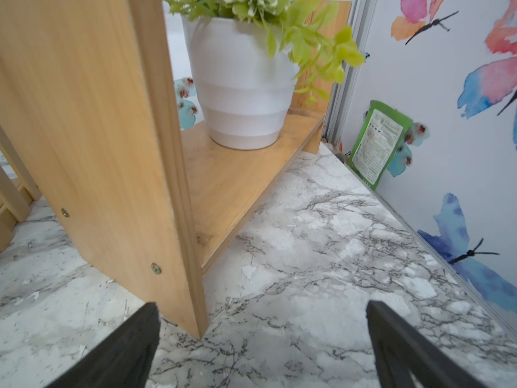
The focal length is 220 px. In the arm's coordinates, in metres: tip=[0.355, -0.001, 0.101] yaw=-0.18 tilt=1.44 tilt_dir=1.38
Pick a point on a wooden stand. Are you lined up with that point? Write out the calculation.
Wooden stand: pixel (80, 134)
Going straight down, the gripper lands: below the image
Gap right in the image ≈ -0.089 m
Gap up in the image ≈ 0.049 m
Image right, in the arm's axes = (cos(yaw), sin(yaw)) = (cos(-0.18), sin(-0.18)) = (0.984, -0.179)
Image up, in the arm's axes = (-sin(yaw), cos(yaw)) = (0.179, 0.984)
Move = gap right × image right + gap up × image up = -0.089 × (0.984, -0.179) + 0.049 × (0.179, 0.984) = (-0.079, 0.064) m
Target = tip + move = (0.355, -0.001) + (-0.079, 0.064) = (0.276, 0.063) m
Length of the move = √((-0.079)² + 0.064²) = 0.102 m
Lined up (within 0.02 m)? 0.102 ≥ 0.02, so no
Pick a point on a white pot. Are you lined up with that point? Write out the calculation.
White pot: pixel (237, 91)
Going straight down, the gripper lands: below the image
Gap right in the image ≈ -0.024 m
Gap up in the image ≈ 0.169 m
Image right, in the arm's axes = (cos(yaw), sin(yaw)) = (cos(-0.18), sin(-0.18)) = (0.984, -0.179)
Image up, in the arm's axes = (-sin(yaw), cos(yaw)) = (0.179, 0.984)
Move = gap right × image right + gap up × image up = -0.024 × (0.984, -0.179) + 0.169 × (0.179, 0.984) = (0.007, 0.171) m
Target = tip + move = (0.355, -0.001) + (0.007, 0.171) = (0.362, 0.170) m
Length of the move = √(0.007² + 0.171²) = 0.171 m
Lined up (within 0.02 m)? 0.171 ≥ 0.02, so no
